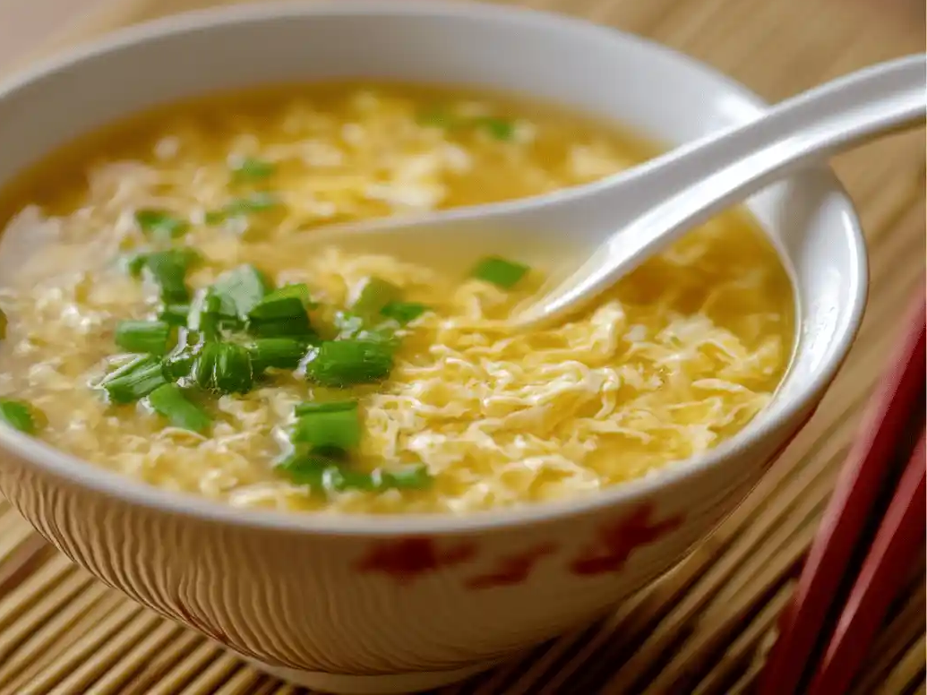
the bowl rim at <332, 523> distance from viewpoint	206 millimeters.
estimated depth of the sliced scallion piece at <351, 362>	255 millimeters.
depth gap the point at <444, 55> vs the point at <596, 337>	54 millimeters.
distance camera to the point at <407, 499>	238 millimeters.
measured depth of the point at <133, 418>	249 millimeters.
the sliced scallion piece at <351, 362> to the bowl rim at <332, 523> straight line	51 millimeters.
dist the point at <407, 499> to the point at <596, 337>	42 millimeters.
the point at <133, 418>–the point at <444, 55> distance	99 millimeters.
